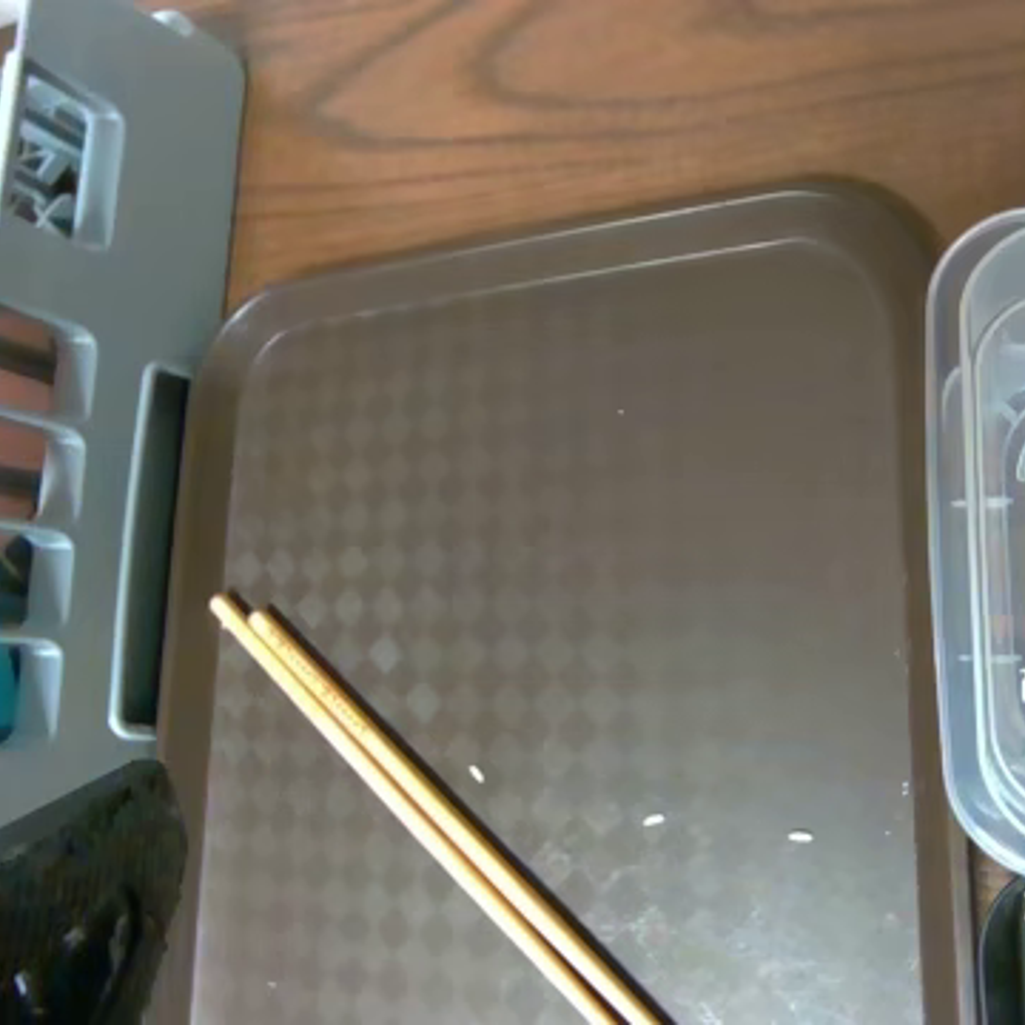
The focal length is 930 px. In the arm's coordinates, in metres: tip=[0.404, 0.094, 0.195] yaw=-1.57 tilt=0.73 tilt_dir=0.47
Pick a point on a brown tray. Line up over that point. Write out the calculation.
Brown tray: at (556, 479)
Going straight down, the gripper lands at: (881, 752)
Gap right in the picture: about -0.109 m
Gap up in the picture: about 0.093 m
Picture right, in the arm's axes = (cos(yaw), sin(yaw)) = (cos(-1.57), sin(-1.57)) = (0.001, -1.000)
Picture up, in the arm's axes = (-sin(yaw), cos(yaw)) = (1.000, 0.001)
Move = gap right * picture right + gap up * picture up = -0.109 * (0.001, -1.000) + 0.093 * (1.000, 0.001) = (0.093, 0.109) m
Goal = tip + move = (0.404, 0.094) + (0.093, 0.109) = (0.497, 0.203) m
Distance to move = sqrt(0.093^2 + 0.109^2) = 0.143 m
Already lined up (within 0.02 m)? 0.143 >= 0.02, so no
